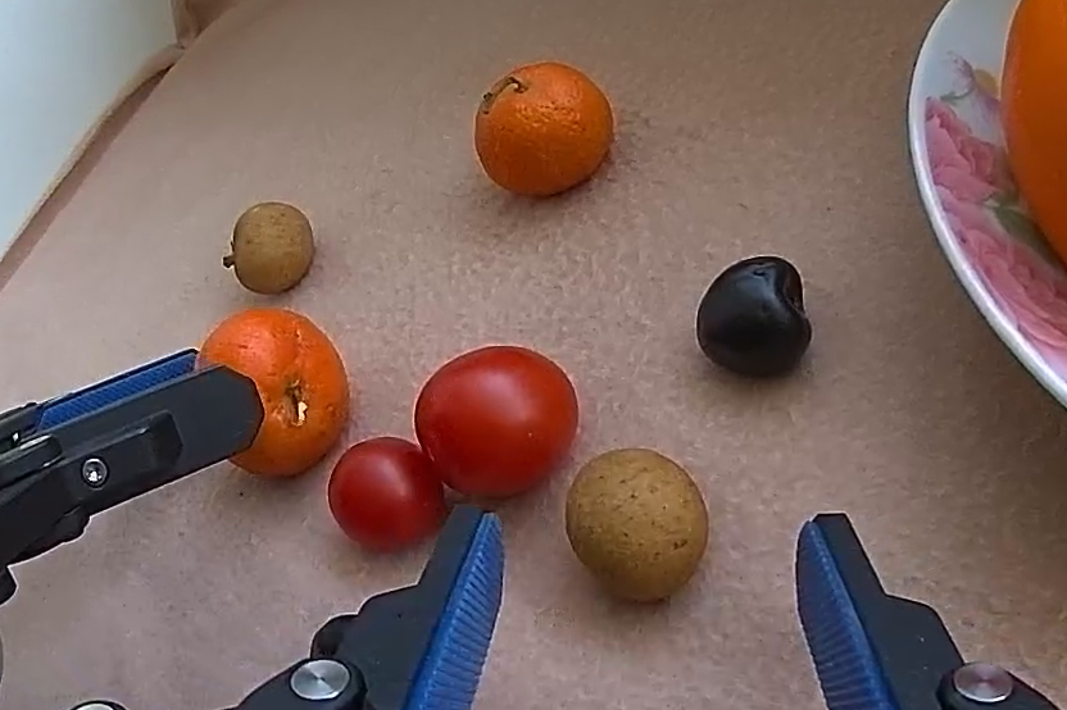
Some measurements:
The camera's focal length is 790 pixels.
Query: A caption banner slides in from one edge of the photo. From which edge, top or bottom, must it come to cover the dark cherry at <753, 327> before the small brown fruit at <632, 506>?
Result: Top
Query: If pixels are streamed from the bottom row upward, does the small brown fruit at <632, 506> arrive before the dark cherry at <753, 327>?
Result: Yes
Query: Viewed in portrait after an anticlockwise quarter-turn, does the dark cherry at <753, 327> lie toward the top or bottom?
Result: Top
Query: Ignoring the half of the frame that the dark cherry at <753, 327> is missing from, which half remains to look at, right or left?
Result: Right
